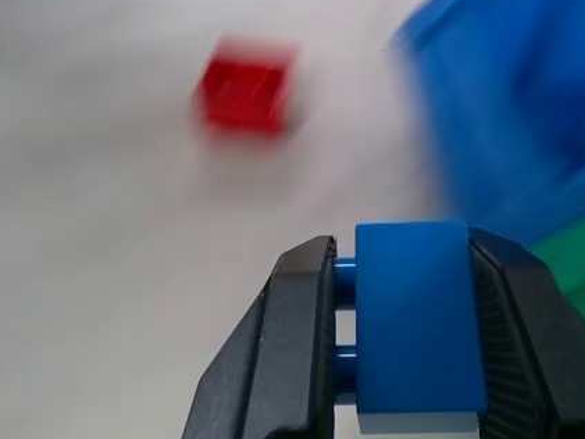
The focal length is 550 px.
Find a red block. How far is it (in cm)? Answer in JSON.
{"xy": [242, 89], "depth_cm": 21.5}
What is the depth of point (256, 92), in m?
0.22
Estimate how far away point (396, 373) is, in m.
0.08
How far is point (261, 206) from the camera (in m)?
0.20
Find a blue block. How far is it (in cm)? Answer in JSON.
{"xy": [418, 346], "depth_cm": 8.1}
